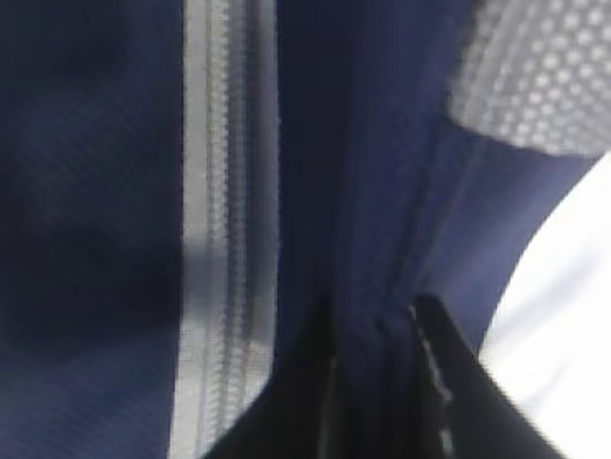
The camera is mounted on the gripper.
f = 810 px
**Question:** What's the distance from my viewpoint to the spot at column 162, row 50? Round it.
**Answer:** 0.13 m

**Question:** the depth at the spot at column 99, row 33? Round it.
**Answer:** 0.13 m

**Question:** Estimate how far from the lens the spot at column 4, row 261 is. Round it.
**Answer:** 0.14 m

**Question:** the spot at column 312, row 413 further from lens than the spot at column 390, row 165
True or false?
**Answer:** false

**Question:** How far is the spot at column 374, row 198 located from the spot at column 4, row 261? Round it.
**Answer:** 0.06 m

